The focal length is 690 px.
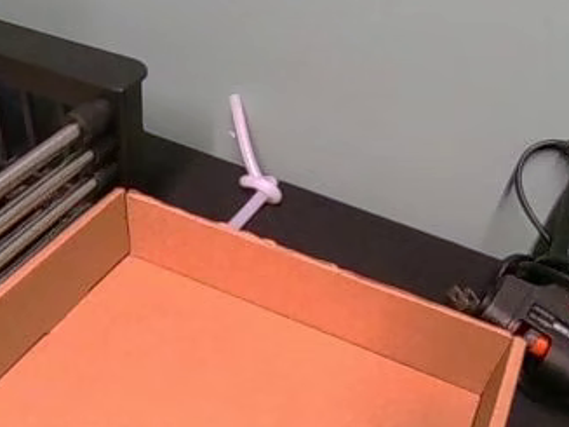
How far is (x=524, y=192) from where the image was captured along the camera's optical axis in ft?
1.20

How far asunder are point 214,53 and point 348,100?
8.6cm

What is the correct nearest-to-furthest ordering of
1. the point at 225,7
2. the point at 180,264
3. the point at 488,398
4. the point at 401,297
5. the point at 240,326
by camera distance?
the point at 488,398, the point at 401,297, the point at 240,326, the point at 180,264, the point at 225,7

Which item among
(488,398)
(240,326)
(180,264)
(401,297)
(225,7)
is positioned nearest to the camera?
(488,398)

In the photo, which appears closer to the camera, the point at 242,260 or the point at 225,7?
the point at 242,260

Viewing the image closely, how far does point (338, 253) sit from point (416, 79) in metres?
0.10

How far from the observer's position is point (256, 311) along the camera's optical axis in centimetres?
33.1

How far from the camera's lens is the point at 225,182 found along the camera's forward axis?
1.377 feet

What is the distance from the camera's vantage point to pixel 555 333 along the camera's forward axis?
0.943ft

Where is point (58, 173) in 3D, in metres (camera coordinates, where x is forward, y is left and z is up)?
(0.306, 0.099, 0.017)

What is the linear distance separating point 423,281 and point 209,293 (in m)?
0.11

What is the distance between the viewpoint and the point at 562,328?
28.8cm

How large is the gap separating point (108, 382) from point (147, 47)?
227mm

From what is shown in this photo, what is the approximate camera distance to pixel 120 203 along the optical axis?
334mm

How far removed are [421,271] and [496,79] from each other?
10.4cm

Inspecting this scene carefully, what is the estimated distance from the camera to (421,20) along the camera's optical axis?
34.6 centimetres

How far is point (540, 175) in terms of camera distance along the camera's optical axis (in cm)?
35.7

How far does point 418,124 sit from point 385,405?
0.518 feet

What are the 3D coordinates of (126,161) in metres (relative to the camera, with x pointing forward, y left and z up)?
(0.339, 0.077, 0.025)

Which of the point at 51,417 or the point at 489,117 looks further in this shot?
the point at 489,117

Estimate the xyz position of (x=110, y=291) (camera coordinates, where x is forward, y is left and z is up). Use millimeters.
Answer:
(333, 85, -39)

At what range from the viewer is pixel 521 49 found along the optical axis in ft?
1.09

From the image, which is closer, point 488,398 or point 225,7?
point 488,398
